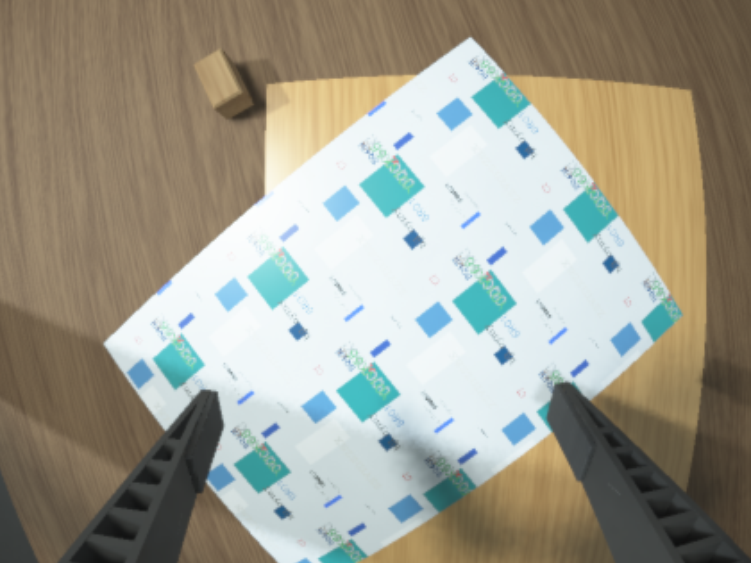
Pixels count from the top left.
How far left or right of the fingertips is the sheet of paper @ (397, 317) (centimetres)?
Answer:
1.3cm right.
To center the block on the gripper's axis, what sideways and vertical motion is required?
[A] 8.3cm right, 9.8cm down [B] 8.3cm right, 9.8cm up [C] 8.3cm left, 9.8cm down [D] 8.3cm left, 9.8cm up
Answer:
[D]
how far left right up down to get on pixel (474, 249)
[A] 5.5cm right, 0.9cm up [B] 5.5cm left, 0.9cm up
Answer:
[A]
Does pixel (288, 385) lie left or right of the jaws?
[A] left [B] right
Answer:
[A]
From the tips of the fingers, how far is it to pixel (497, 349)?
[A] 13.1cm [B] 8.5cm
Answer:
[A]
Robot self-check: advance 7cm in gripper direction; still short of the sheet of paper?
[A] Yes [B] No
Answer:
[A]
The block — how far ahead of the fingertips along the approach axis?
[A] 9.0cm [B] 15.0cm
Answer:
[B]
